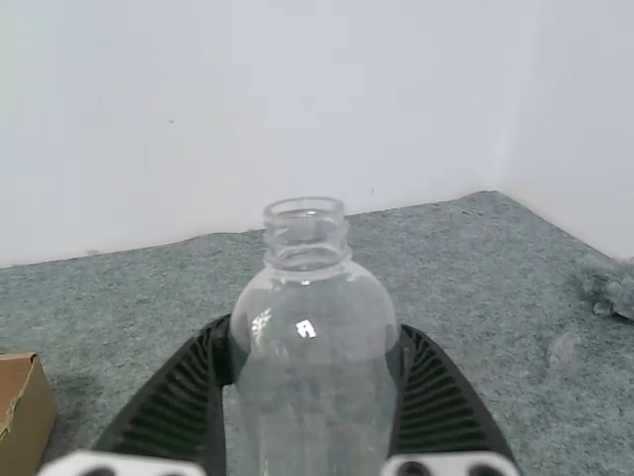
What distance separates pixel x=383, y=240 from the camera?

Around 52.5 centimetres

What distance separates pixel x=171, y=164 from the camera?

Around 47.3 centimetres

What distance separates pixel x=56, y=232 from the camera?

Around 45.8 centimetres

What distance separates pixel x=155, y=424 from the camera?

Around 8.3 centimetres

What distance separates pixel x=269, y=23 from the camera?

Around 44.4 centimetres

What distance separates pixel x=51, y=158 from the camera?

Around 42.5 centimetres

